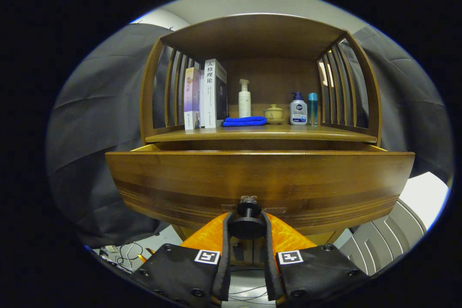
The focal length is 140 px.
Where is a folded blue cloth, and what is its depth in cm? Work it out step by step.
Location: (244, 121)
Edge pixels: (223, 122), (267, 120)
Span in pixels = √((267 - 223)² + (122 - 120)²) = 44 px
Real span ≈ 13.5 cm
Distance from the camera = focal length · real span / span in pixels = 140 · 13.5 / 44 = 43.0 cm
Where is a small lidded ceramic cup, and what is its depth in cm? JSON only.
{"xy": [274, 113], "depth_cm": 45.5}
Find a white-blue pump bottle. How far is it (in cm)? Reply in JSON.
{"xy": [298, 109], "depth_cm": 44.2}
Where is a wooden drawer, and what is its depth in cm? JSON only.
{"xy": [260, 179], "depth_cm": 15.4}
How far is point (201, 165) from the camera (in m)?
0.152
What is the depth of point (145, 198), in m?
0.188
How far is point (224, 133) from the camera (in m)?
0.249
